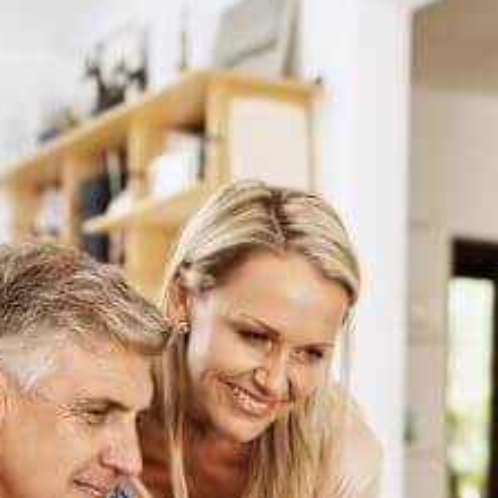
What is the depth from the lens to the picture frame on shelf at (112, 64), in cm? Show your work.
Edges: (117, 29), (117, 106)
True size across the view ≈ 24.8 cm
Size in pixels = 106 − 29 = 77 px
Focal length ≈ 1570 px
Depth = focal length × true size / size in pixels = 1570 × 24.8 / 77 = 505.7 cm
